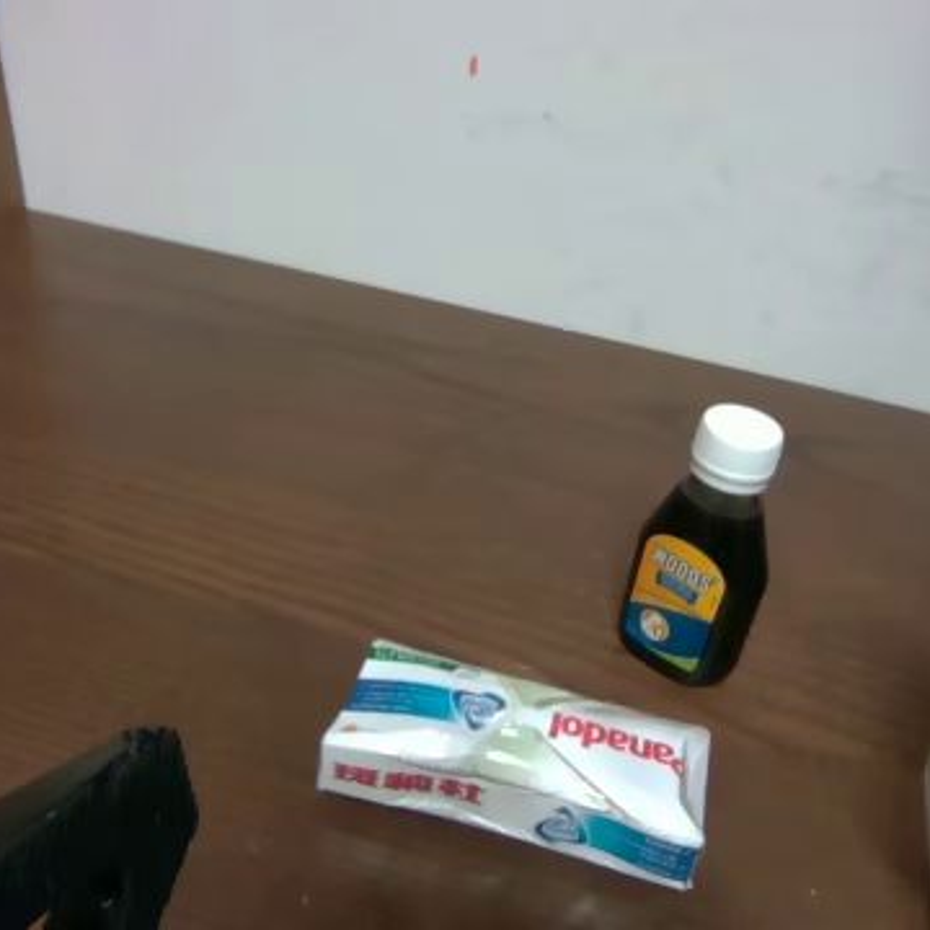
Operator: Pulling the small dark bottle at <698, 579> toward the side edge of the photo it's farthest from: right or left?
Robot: left
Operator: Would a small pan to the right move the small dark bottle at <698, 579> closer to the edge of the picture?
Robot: no
